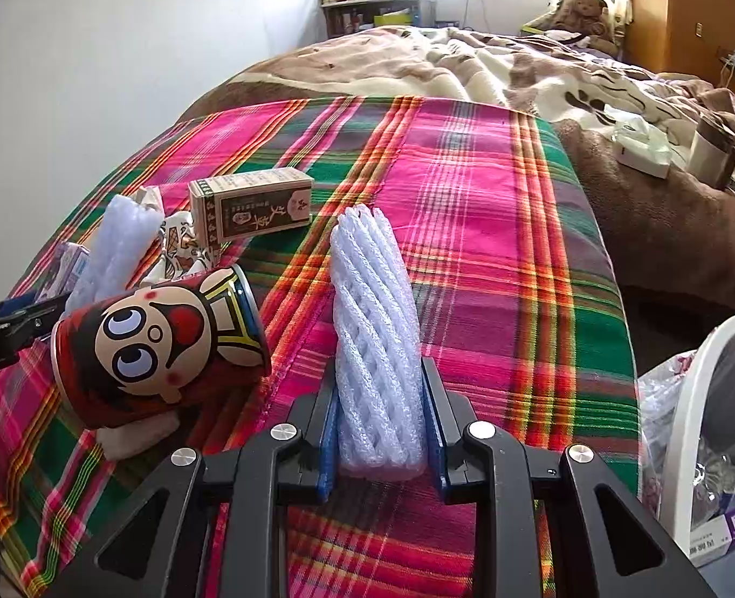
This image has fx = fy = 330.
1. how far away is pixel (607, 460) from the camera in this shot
10cm
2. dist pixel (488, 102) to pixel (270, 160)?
40cm
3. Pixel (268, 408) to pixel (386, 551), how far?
8cm
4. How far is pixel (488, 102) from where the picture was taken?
46cm
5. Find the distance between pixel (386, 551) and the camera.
9cm
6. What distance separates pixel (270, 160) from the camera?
28cm
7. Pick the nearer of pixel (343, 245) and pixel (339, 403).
pixel (339, 403)
